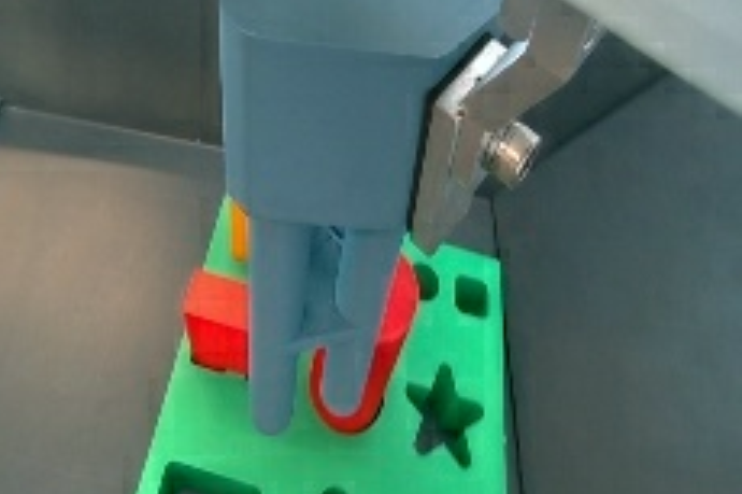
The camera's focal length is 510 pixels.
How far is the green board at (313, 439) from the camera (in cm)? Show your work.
Physical size ~ 23.0 cm
Edges: (156, 439), (501, 439)
Size in the image = 501 - 156 = 345 px
Depth = focal length * physical size / size in the image = 510 * 23.0 / 345 = 34.0 cm
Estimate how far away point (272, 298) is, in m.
0.167
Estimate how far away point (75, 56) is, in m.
0.464
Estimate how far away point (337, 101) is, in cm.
11.5
